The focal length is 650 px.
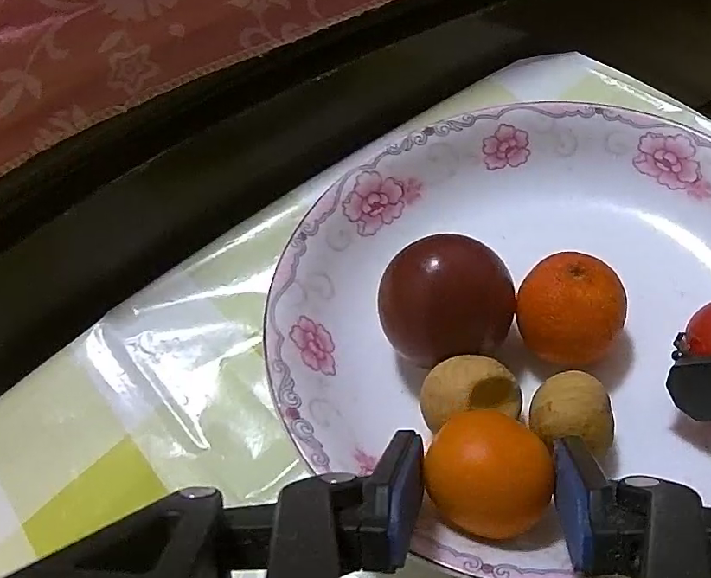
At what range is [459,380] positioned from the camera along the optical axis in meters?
0.17

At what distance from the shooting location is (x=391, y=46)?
273 mm

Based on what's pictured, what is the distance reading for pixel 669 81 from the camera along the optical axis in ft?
1.32

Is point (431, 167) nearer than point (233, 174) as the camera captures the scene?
Yes

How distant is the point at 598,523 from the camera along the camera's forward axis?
0.10 m

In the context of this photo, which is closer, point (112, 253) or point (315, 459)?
point (315, 459)

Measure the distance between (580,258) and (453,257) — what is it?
0.131 ft

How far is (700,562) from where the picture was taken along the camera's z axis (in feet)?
0.23

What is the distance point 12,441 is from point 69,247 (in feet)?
0.26

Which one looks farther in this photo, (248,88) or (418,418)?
(248,88)

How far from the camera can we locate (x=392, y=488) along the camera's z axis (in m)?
0.12

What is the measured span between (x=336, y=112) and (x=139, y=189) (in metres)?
0.09

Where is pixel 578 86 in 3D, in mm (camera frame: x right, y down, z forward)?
(106, -101, 292)

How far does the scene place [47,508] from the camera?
0.20m

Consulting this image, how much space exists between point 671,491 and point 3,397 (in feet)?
0.80

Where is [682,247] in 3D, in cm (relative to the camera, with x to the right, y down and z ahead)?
(11.8, -1.6, 21.3)

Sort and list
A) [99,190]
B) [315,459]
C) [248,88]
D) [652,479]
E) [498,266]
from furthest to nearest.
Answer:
1. [248,88]
2. [99,190]
3. [498,266]
4. [315,459]
5. [652,479]

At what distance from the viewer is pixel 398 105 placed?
0.29m

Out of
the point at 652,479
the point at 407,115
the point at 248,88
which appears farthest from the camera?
the point at 407,115

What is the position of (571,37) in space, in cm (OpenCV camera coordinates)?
(11.6, -14.3, 32.8)

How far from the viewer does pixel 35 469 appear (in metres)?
0.21

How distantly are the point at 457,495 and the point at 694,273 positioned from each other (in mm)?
128

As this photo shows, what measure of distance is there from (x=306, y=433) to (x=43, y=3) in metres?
0.18
